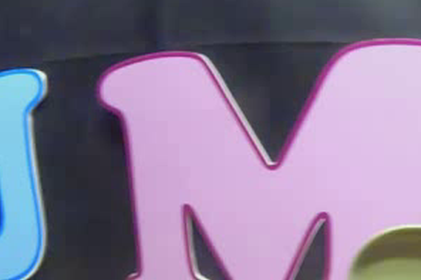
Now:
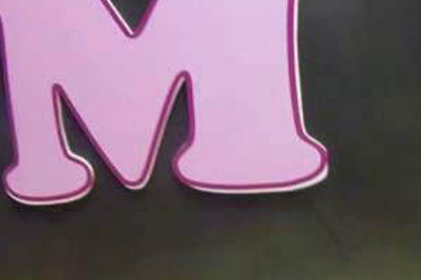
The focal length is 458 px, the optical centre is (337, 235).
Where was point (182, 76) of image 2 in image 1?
[322, 217]
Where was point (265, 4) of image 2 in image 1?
[412, 147]
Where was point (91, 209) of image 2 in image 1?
out of view
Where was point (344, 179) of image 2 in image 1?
out of view
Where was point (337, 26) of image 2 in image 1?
out of view
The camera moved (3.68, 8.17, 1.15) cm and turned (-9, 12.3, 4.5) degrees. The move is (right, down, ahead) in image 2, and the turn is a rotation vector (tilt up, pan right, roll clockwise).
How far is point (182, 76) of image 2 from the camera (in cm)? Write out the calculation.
Same point in image 1: (322, 217)
Lens distortion: too large to triangulate
Estimated depth: about 36.6 cm
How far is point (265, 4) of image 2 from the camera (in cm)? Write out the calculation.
Same point in image 1: (412, 147)
Lens distortion: too large to triangulate
Estimated depth: about 34.0 cm
